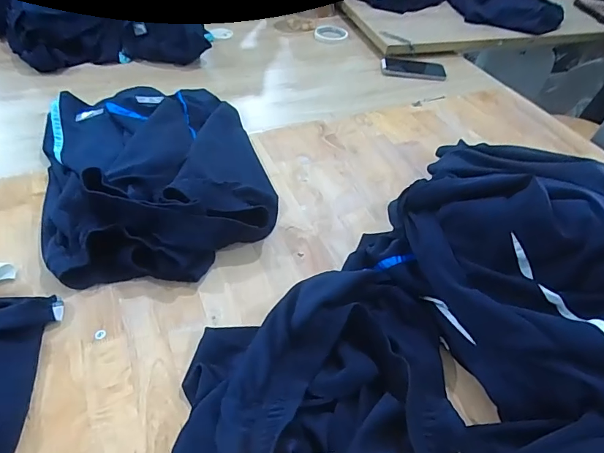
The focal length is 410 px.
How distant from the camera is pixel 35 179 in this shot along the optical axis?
0.682 meters

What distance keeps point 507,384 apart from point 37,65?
3.622 ft

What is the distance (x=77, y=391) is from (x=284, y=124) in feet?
1.970

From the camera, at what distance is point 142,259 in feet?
1.751

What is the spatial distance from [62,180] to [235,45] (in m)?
0.655

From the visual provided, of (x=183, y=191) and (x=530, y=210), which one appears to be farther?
(x=183, y=191)

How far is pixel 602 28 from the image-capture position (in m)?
1.174

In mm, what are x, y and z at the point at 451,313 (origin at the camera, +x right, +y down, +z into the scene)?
(183, 106, 505)

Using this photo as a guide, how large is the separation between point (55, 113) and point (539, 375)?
0.876 meters

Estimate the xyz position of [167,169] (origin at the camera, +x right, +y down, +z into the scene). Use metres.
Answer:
(-0.213, -0.091, 0.657)

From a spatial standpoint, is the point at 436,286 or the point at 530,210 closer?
the point at 530,210

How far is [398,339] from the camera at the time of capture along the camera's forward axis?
1.610 feet

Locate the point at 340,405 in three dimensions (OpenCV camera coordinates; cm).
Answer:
(4.1, 19.3, 44.5)

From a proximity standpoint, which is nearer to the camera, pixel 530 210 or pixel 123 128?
pixel 530 210

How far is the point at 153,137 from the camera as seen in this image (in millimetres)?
712

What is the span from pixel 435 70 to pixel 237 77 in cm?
49.9

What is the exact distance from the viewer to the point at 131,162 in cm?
66.0

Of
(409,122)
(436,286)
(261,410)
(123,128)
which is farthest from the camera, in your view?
(409,122)

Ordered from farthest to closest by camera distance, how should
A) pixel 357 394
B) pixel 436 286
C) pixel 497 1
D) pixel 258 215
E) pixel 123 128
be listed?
1. pixel 497 1
2. pixel 123 128
3. pixel 258 215
4. pixel 436 286
5. pixel 357 394

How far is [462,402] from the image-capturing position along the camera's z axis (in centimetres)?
47.6

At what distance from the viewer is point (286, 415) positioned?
15.44 inches

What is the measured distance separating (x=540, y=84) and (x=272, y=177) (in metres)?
1.691

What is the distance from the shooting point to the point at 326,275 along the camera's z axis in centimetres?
52.4
